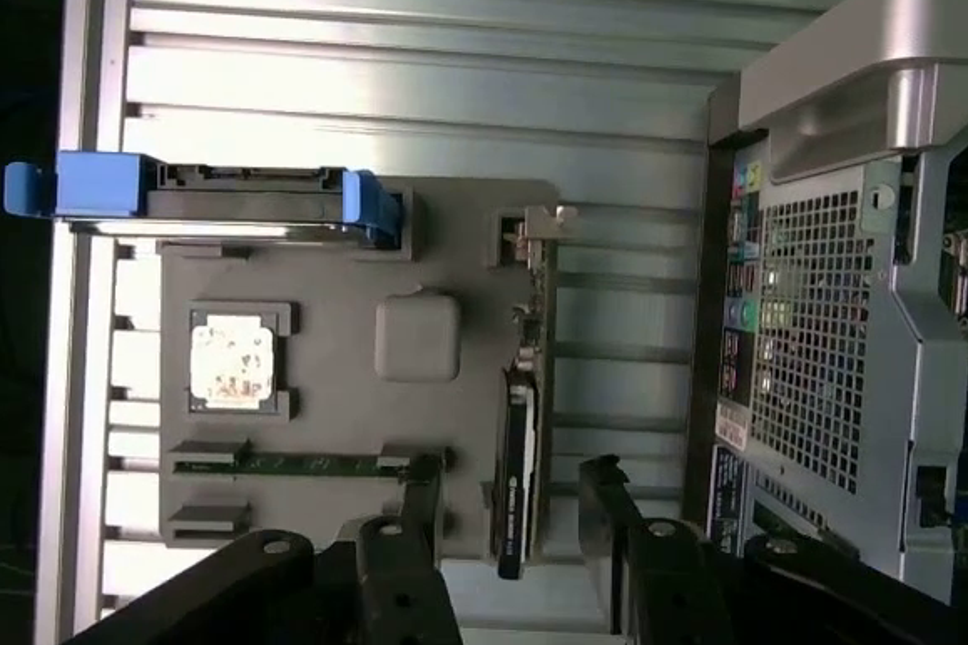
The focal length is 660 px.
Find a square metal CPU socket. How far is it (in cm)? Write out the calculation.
Pixel: (236, 335)
Edges: (239, 301), (239, 416)
Span in pixels = 416 − 301 = 115 px
Real span ≈ 6.2 cm
Depth = focal length × real span ÷ span in pixels = 660 × 6.2 ÷ 115 = 35.6 cm
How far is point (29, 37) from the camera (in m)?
1.182
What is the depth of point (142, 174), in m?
0.211
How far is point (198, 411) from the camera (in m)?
0.351
